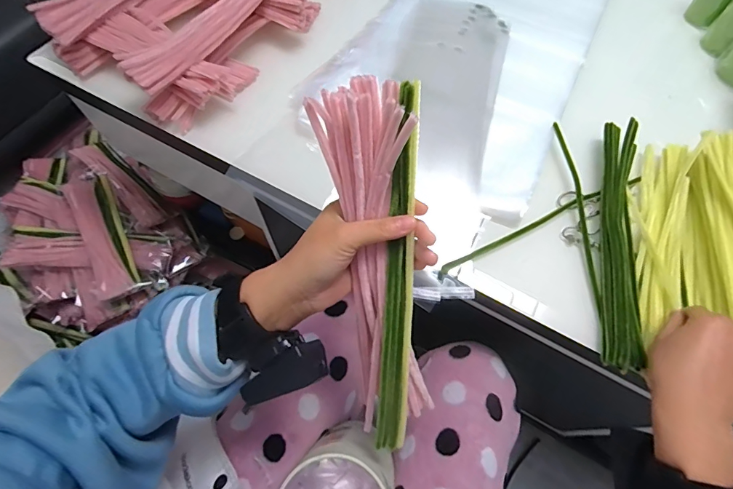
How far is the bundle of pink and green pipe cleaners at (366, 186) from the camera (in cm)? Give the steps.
Edges: (363, 76), (377, 448)
Actual span ≈ 28.9 cm
Span in pixels = √((377 - 363)² + (448 - 76)²) = 372 px
Focal length ≈ 410 px
Depth = focal length · actual span / span in pixels = 410 · 28.9 / 372 = 31.9 cm
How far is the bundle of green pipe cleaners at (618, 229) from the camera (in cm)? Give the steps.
Edges: (613, 123), (623, 371)
Actual span ≈ 27.5 cm
Span in pixels = √((623 - 613)² + (371 - 123)²) = 248 px
Depth = focal length · actual span / span in pixels = 410 · 27.5 / 248 = 45.5 cm
